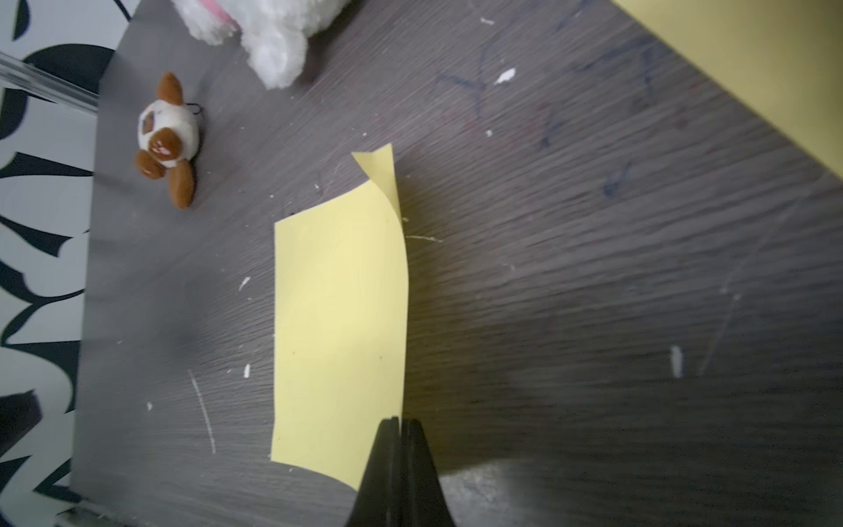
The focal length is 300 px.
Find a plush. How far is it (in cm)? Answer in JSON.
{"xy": [168, 127], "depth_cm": 27.2}
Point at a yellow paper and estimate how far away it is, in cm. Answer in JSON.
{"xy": [340, 253], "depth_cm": 16.4}
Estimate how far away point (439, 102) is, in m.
0.14
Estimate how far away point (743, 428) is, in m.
0.08
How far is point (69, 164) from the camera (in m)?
0.61
